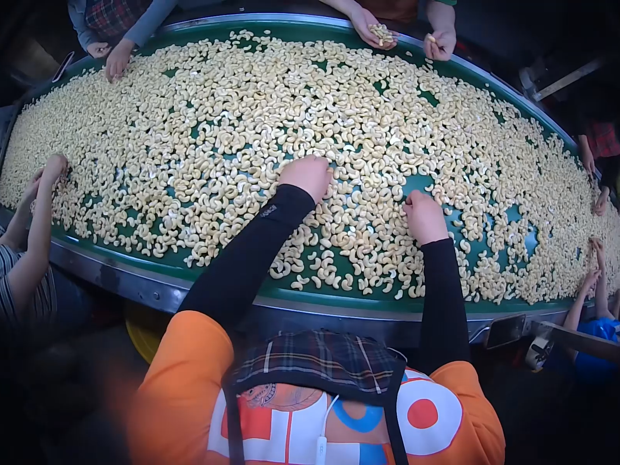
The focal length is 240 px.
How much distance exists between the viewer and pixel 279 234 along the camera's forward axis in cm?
35.3

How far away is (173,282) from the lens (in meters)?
0.411

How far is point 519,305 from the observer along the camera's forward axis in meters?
0.452

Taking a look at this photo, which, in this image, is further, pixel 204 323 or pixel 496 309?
pixel 496 309

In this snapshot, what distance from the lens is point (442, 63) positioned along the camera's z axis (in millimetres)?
474

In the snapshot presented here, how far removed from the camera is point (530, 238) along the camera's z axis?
0.468 meters

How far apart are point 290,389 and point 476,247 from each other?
50.4 centimetres

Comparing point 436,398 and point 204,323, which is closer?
point 436,398

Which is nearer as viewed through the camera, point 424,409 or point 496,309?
point 424,409

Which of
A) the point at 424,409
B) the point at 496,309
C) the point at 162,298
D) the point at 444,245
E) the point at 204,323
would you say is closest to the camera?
the point at 424,409

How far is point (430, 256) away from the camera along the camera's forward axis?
36.6 centimetres

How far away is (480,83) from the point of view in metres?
0.478

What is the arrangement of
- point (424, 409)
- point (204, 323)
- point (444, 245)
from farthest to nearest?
point (444, 245) → point (204, 323) → point (424, 409)

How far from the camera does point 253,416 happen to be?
0.492 ft

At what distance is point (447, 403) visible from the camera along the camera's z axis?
0.167 meters

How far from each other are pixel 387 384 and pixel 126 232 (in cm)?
56.5

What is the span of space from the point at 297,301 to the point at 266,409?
26.9 cm

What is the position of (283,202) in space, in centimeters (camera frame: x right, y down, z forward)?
(-3.9, -4.5, 34.8)

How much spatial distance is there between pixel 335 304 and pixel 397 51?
0.636 meters

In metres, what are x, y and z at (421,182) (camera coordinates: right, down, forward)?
(0.233, -0.105, 0.454)

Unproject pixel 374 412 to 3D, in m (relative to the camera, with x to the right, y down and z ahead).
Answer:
(0.064, 0.179, 0.182)

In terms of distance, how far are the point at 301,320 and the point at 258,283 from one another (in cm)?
13.0

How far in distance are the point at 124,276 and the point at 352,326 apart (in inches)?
19.27
